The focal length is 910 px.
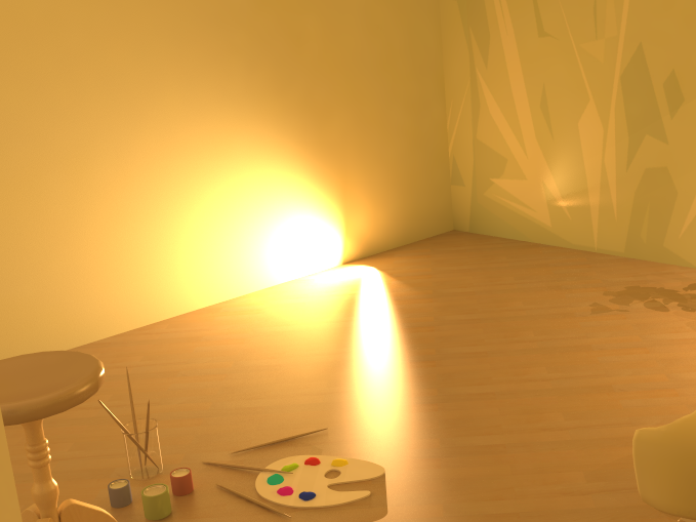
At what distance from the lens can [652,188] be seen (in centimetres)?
436

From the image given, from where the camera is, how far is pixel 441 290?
4311mm

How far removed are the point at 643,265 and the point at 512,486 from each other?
7.33 ft

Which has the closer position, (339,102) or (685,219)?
(685,219)

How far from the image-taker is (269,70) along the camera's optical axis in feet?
14.6

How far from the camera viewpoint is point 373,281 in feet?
15.0

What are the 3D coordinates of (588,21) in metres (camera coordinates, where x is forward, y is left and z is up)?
(4.40, -1.19, 1.19)

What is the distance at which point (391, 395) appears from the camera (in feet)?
10.5

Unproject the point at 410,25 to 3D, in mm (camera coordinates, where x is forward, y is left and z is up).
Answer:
(5004, -347, 1310)

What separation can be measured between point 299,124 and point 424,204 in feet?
3.37

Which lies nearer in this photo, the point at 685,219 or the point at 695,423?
the point at 695,423

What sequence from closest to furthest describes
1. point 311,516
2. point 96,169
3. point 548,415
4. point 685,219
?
point 311,516, point 548,415, point 96,169, point 685,219

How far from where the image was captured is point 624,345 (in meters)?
3.43

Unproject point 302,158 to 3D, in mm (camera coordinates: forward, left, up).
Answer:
(4653, 228, 524)

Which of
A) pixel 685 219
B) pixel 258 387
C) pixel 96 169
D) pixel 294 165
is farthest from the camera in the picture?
pixel 294 165

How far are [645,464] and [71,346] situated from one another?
277 cm

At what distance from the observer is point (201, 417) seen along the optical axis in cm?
316

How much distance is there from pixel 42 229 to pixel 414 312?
1605 mm

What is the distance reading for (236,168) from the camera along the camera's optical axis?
4.40 meters

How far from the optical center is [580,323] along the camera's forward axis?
12.1 feet

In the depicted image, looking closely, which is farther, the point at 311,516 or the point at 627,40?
the point at 627,40

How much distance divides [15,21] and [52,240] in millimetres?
890

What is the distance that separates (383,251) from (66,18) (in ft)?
6.96
